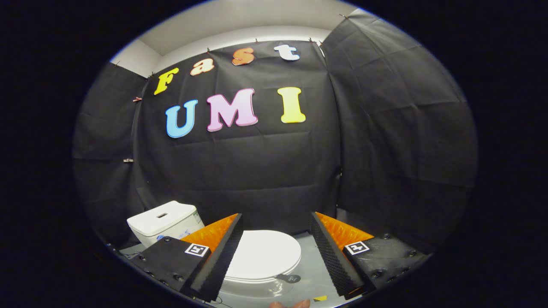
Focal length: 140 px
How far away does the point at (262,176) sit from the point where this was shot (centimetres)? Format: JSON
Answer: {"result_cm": 95.2}
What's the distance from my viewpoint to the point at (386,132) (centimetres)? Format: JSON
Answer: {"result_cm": 52.0}
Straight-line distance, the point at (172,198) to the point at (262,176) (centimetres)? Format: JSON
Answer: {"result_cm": 89.5}
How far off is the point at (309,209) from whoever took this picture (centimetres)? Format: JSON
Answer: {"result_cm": 100.1}
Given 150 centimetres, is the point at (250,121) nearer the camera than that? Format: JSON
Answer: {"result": true}
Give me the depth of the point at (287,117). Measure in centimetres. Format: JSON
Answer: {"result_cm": 92.4}
